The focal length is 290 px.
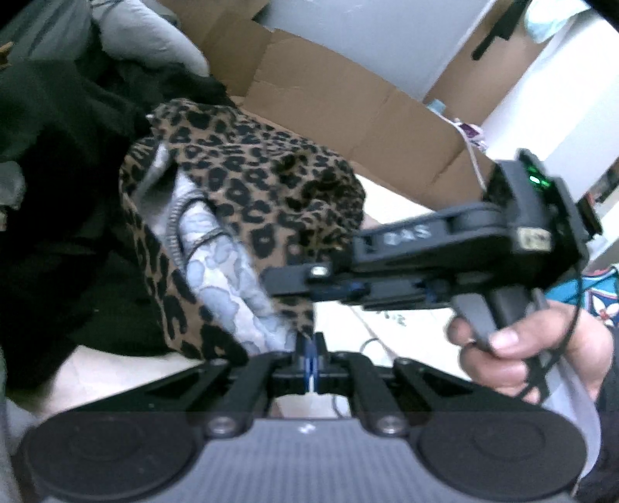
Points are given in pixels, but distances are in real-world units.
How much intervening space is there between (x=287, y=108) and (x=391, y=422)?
26.55 inches

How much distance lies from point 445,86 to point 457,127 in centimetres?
34.3

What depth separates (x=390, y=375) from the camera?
0.088 metres

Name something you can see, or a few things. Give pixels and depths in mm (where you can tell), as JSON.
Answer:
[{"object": "leopard-print jacket", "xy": [252, 185]}, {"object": "open cardboard box", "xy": [348, 96], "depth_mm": 547}]

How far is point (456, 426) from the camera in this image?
0.056 meters

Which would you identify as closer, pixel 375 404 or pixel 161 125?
pixel 375 404

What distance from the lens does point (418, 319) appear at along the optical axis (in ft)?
1.426

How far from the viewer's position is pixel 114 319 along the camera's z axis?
214mm

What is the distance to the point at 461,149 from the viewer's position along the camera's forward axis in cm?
56.0

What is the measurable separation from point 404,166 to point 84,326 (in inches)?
26.89

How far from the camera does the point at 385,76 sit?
53.0 cm

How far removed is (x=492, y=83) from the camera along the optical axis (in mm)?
660

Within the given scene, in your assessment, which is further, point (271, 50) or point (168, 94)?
point (271, 50)

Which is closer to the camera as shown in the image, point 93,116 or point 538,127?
point 93,116

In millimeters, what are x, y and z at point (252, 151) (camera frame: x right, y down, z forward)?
(-68, -142, 314)

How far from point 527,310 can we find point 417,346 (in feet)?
0.934

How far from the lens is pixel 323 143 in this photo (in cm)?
63.9

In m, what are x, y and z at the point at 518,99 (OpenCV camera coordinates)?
(0.652, -0.539, 0.601)
